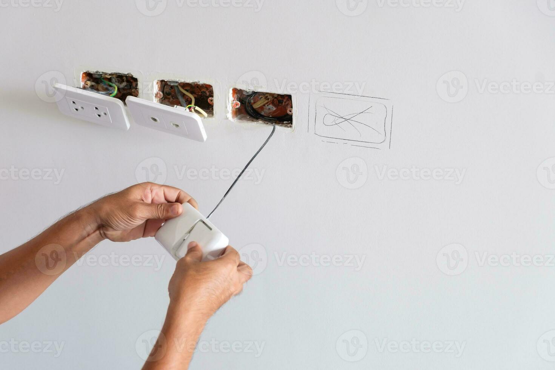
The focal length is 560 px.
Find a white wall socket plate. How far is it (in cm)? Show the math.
Position in the image: (166, 119)
Opposite edges: (125, 102), (205, 132)
Size in pixels = sqrt((205 - 125)**2 + (132 - 102)**2) = 85 px
Real size ~ 11.8 cm
Depth = focal length * real size / size in pixels = 560 * 11.8 / 85 = 77.7 cm
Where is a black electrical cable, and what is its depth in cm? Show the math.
Position in the image: (244, 170)
Opposite edges: (207, 218), (275, 124)
Size in pixels = sqrt((275 - 207)**2 + (218 - 124)**2) = 116 px
Real size ~ 17.1 cm
Depth = focal length * real size / size in pixels = 560 * 17.1 / 116 = 82.6 cm
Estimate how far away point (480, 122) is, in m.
0.799
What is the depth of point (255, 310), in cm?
88.5
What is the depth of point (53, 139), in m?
0.855
